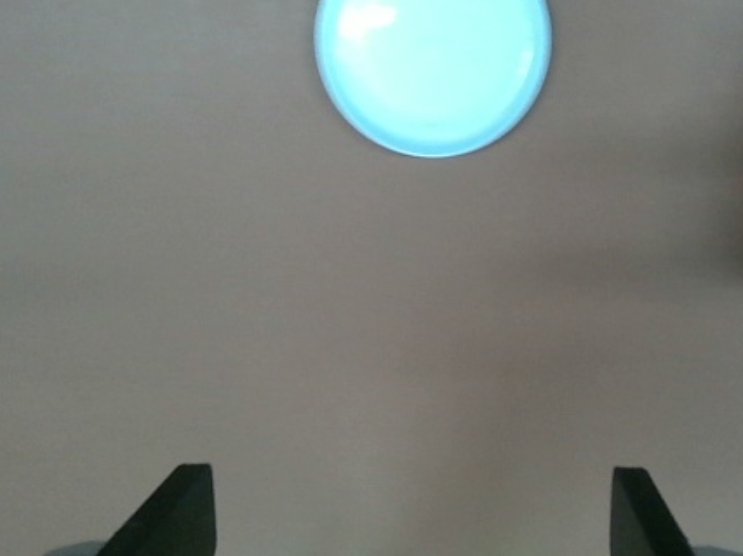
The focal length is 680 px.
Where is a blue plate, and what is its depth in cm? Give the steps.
Pixel: (432, 33)
Edge pixels: (315, 38), (550, 38)
Size in the image = 550 - 315 = 235 px
True size: about 19.0 cm
Distance = focal length * true size / size in the image = 680 * 19.0 / 235 = 55.0 cm
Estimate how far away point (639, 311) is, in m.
0.618
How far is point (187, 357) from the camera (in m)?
0.634
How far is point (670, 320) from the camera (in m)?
0.620
